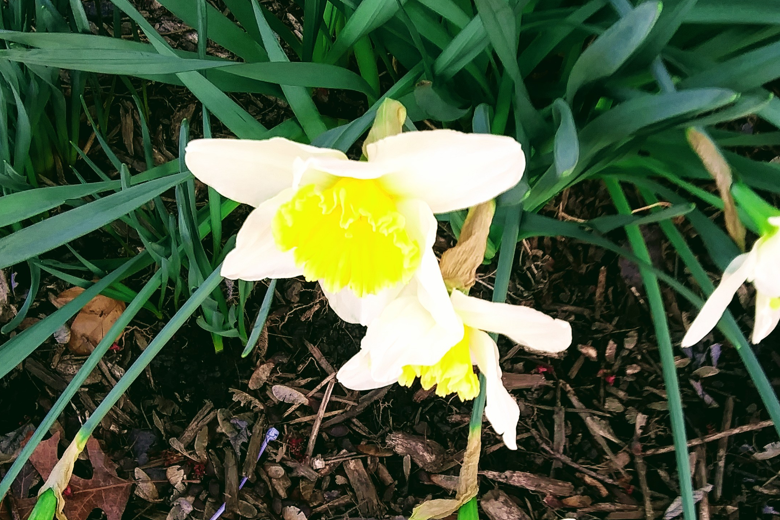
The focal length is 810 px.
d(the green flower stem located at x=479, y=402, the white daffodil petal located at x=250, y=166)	9.0 cm
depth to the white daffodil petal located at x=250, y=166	19.8 cm
